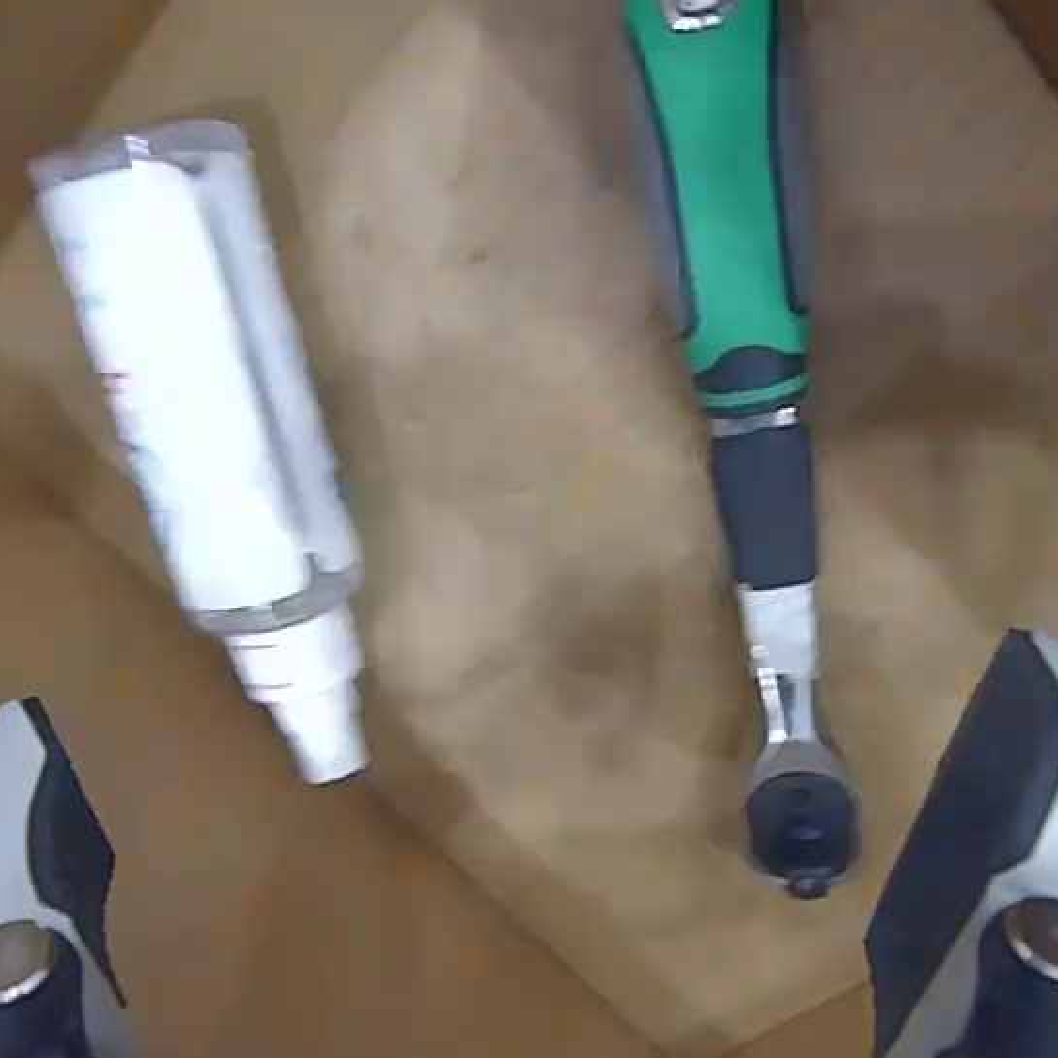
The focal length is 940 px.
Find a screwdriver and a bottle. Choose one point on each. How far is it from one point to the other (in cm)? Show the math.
Screwdriver: pixel (707, 18), depth ≈ 15.3 cm
Bottle: pixel (156, 224), depth ≈ 17.0 cm
Offset in the image plane ≈ 10.4 cm
Depth offset = 17.0 − 15.3 = 1.7 cm
Straight-line distance = √(offset in the image plane² + depth offset²) = √(10.4² + 1.7²) = 10.5 cm
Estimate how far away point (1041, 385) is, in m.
0.192
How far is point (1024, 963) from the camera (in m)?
0.073
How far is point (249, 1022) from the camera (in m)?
0.189
